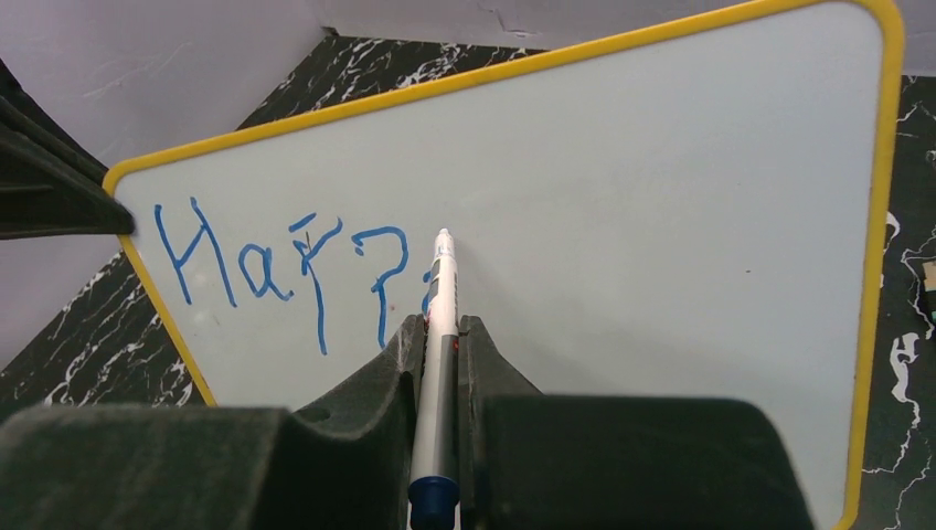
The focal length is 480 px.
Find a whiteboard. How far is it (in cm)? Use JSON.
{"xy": [645, 166], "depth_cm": 19.2}
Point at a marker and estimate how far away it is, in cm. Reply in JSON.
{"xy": [427, 507], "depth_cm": 7.8}
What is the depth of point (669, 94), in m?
0.180
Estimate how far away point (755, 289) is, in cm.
20.5
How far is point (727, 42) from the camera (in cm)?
17.1
